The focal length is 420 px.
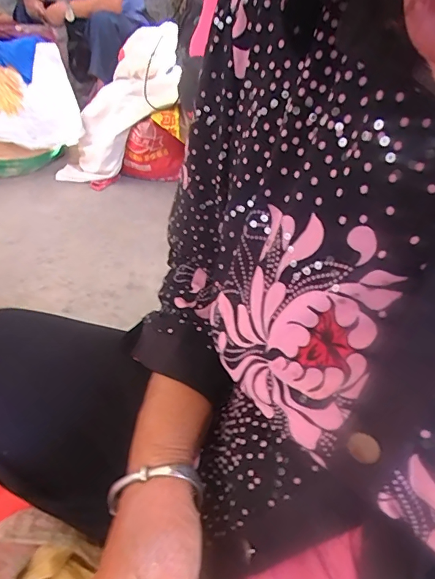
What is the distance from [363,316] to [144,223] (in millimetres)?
1187

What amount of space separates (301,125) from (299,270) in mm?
68

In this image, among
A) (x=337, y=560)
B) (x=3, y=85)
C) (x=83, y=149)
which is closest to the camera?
(x=337, y=560)

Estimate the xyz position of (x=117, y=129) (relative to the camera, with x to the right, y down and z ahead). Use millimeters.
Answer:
(-327, -526, 1389)

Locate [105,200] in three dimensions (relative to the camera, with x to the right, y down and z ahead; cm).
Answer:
(-37.2, -29.7, 140.7)

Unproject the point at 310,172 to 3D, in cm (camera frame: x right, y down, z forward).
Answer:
(4.2, -5.2, 19.0)

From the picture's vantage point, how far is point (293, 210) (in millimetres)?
199

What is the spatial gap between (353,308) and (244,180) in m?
0.10

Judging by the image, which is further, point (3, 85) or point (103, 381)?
point (3, 85)

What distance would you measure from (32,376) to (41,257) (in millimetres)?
873

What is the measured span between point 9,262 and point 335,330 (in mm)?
1107

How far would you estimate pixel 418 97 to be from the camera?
0.15m

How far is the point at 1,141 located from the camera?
1.42 meters

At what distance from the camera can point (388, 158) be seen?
160 millimetres

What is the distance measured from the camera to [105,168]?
1469 mm

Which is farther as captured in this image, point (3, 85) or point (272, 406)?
point (3, 85)

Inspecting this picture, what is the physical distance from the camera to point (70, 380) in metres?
0.37

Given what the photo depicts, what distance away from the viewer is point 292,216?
0.654 ft

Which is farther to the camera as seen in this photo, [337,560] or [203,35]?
[203,35]

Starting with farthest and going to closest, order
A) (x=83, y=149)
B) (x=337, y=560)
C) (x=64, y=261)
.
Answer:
(x=83, y=149) → (x=64, y=261) → (x=337, y=560)

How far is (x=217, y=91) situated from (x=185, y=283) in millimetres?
142

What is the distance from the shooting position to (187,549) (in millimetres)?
224

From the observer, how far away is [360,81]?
0.563 ft
